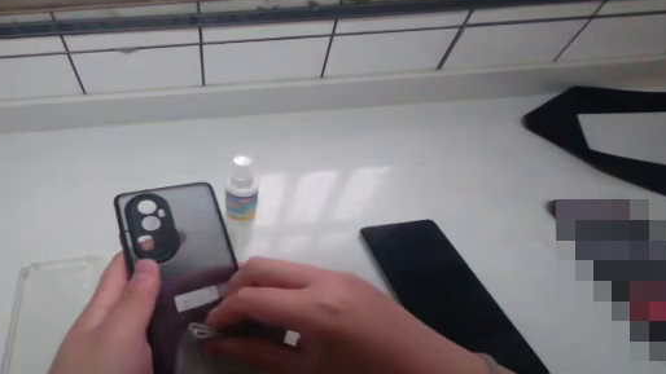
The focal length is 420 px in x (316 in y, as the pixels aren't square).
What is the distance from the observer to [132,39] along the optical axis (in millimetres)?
382

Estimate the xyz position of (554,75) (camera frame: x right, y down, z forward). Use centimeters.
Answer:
(26.3, -19.2, 61.1)

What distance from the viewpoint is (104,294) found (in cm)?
25.3

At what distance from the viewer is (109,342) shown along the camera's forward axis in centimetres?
21.9

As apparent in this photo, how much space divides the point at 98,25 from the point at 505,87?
19.76 inches

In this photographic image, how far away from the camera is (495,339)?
15.16 inches

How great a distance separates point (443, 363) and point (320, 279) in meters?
0.078

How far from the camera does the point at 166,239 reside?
282 millimetres

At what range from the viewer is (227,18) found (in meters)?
0.397

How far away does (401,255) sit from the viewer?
1.375 feet

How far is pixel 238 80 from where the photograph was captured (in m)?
0.484

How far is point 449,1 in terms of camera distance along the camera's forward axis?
472mm

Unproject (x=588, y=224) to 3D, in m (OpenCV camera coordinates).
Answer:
(0.215, 0.038, 0.479)

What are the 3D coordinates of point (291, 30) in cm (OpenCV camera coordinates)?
(-4.2, -22.9, 43.9)

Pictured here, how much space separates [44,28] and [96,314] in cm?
36.2
